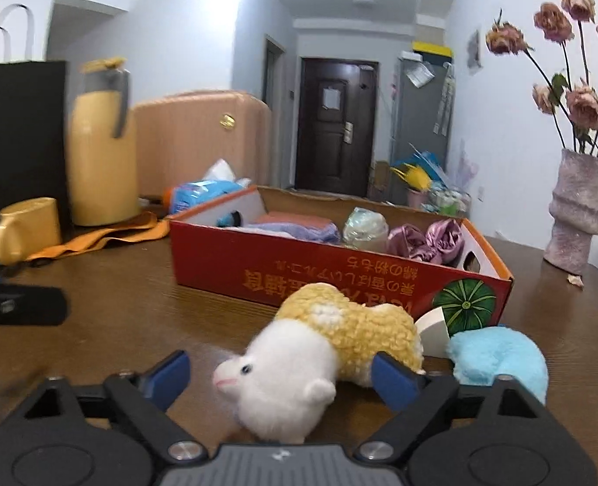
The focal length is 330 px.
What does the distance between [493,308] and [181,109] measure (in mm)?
620

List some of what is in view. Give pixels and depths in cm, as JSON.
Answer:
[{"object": "yellow-and-white plush hamster", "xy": [308, 356], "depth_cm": 15.0}, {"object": "red cardboard box", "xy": [238, 278], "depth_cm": 29.6}, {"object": "light blue plush", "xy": [499, 356], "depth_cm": 18.8}]

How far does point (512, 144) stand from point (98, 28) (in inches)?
160.10

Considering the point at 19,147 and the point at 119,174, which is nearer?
the point at 19,147

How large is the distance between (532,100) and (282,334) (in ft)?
4.843

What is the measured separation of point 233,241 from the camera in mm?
283

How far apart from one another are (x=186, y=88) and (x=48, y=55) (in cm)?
253.9

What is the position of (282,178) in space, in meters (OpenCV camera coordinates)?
(-0.223, -0.916, 4.560)

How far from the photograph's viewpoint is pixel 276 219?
463mm

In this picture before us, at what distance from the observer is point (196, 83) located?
2.607 metres

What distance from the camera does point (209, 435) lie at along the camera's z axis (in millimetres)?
154

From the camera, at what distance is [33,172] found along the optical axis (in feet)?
1.317

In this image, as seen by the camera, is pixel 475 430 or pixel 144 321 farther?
pixel 144 321

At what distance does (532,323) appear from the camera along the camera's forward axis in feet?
0.964

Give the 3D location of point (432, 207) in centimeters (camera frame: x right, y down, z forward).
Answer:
(90.7, -25.4, 208.0)

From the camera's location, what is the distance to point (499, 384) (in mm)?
76

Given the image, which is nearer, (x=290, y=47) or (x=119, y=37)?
(x=119, y=37)

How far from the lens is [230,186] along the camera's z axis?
0.513 m
